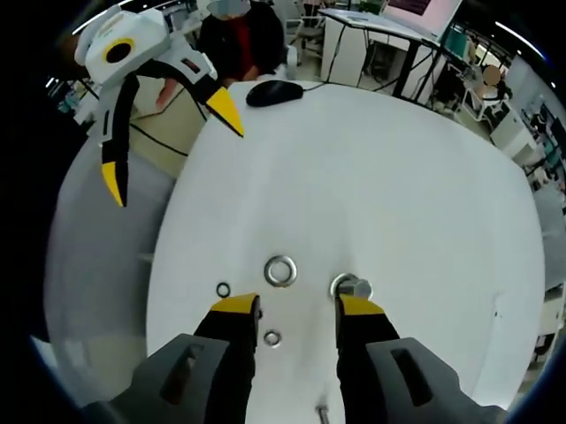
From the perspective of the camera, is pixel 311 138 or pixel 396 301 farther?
pixel 311 138

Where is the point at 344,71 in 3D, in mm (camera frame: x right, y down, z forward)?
(467, -1229, 1198)

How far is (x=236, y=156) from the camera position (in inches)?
10.17

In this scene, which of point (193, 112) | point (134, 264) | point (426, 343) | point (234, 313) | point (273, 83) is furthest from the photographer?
point (193, 112)

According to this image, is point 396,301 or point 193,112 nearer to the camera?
point 396,301

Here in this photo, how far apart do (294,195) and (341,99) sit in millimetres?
239

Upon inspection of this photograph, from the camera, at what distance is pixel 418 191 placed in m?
0.231

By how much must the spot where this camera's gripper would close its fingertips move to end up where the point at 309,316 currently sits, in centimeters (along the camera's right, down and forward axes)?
(1.7, 4.5, 5.4)

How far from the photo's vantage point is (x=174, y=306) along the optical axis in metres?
0.182

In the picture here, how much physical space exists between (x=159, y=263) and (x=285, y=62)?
112.3cm

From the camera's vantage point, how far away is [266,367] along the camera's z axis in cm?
15.7

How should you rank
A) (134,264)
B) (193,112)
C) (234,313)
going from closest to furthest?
(234,313)
(134,264)
(193,112)

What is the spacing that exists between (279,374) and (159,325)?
16.3cm

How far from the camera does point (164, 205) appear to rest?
0.241 m

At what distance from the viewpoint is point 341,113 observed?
11.44 inches

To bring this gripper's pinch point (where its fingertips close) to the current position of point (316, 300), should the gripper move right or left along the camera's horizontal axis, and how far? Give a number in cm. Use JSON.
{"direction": "right", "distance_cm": 2.4}

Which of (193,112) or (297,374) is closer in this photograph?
(297,374)

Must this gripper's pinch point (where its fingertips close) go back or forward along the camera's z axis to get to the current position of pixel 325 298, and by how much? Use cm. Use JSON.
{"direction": "forward", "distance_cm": 6.1}

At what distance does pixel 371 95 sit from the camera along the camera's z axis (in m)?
0.318

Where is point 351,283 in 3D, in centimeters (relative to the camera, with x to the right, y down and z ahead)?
(5.3, 5.6, 14.6)

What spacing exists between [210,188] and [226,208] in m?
0.042

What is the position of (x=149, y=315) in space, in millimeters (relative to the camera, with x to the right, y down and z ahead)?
(-188, 134, 174)

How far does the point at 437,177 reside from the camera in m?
0.240

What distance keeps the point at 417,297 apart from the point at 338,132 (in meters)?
0.265

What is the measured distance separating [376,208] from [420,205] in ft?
0.253

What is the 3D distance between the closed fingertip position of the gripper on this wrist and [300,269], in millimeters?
74

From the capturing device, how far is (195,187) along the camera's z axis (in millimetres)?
242
